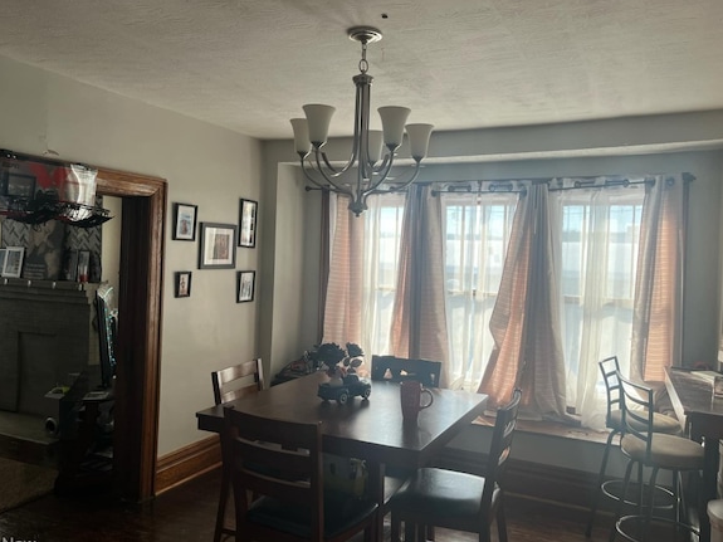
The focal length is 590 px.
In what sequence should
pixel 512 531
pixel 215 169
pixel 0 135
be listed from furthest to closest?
1. pixel 215 169
2. pixel 512 531
3. pixel 0 135

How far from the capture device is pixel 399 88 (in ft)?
10.0

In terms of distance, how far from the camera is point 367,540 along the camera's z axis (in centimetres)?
240

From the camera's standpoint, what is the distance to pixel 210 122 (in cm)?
404

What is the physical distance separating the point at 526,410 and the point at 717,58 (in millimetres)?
2571

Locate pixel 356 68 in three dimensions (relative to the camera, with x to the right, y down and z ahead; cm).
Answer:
(-2, -96, 276)

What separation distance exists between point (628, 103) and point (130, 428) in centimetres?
353

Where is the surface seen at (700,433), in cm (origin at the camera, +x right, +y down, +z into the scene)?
(138, 66, 241)

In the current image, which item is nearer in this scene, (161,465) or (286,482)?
(286,482)

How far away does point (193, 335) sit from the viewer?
4.01 m

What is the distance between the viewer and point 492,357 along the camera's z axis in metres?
4.27

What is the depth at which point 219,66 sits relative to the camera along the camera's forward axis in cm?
277

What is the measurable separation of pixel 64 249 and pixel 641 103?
4.61m

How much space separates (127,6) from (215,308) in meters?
2.42

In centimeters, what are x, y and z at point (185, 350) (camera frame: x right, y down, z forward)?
(-118, 53, 394)

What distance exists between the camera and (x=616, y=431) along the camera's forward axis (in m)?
3.28

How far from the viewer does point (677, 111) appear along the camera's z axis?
3359 millimetres

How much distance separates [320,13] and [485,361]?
9.65 feet

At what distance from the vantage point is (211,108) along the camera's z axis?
364 cm

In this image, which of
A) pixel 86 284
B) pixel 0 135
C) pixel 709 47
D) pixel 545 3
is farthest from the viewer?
pixel 86 284

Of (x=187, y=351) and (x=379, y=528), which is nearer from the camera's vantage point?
(x=379, y=528)

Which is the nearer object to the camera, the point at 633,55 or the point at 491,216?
the point at 633,55

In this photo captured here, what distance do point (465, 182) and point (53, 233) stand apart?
3.58 m
